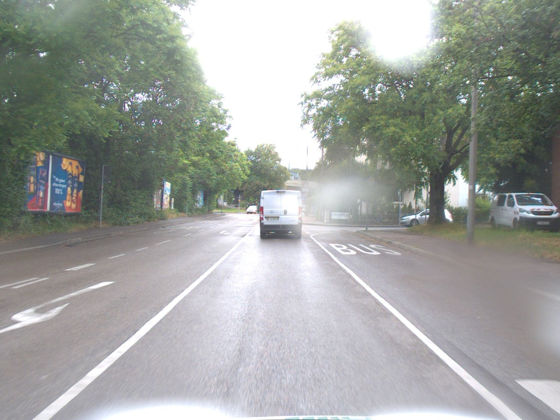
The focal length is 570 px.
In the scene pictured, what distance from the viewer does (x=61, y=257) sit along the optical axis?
53.4 feet

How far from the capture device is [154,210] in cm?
4529

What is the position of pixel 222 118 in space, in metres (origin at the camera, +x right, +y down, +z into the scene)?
(-4.33, -6.55, 42.77)

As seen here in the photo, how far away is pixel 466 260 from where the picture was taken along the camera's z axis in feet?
51.1

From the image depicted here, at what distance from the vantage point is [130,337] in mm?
6622

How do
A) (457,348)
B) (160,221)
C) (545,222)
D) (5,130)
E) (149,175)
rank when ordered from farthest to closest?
(160,221) > (149,175) > (545,222) > (5,130) > (457,348)

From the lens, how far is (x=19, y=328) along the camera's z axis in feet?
23.5

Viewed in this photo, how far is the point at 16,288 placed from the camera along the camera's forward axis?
10.5 m

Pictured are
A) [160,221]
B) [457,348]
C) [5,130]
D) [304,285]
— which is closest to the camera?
[457,348]

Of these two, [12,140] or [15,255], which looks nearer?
[15,255]

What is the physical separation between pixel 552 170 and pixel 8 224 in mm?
26783

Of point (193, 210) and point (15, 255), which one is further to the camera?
point (193, 210)

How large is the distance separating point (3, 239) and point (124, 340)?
1528 centimetres

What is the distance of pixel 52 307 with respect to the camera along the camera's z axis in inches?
328

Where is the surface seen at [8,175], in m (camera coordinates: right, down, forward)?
(-10.11, -1.22, 21.45)

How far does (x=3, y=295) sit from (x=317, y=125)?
26.2 m

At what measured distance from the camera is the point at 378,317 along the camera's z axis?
7.94 m

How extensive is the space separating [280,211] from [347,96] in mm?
9843

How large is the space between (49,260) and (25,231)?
7924 mm

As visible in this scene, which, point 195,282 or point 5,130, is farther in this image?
point 5,130

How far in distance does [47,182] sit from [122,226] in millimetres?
7590

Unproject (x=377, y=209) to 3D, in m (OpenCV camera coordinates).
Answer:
(8.54, -0.01, 49.16)

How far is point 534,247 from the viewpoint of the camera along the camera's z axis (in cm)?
1761
